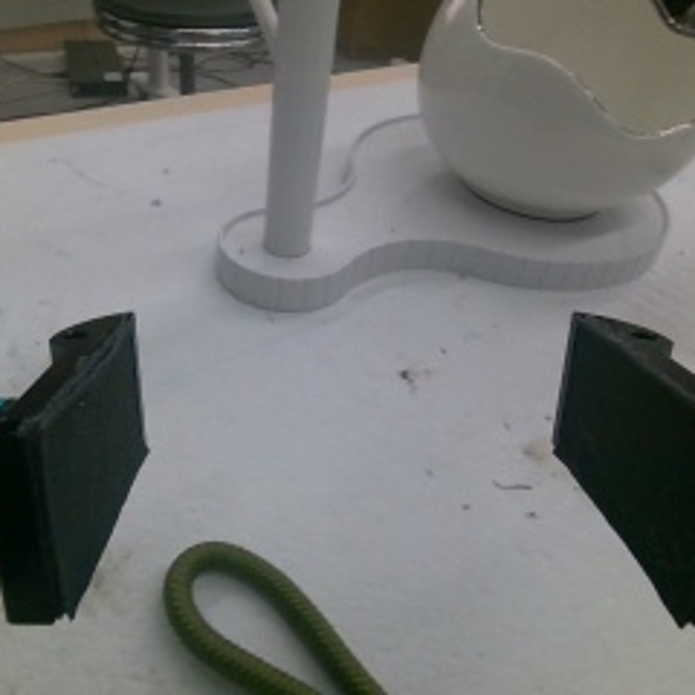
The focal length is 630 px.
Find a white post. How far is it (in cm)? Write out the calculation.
Pixel: (305, 99)
Opposite edges: (274, 125), (323, 130)
Apparent span = √((323 - 274)² + (130 - 125)²) = 49 px
Real span ≈ 1.8 cm
Distance = focal length · real span / apparent span = 630 · 1.8 / 49 = 23.1 cm
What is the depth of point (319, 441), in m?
0.201
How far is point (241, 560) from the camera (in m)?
0.160
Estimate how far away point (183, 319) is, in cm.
24.0
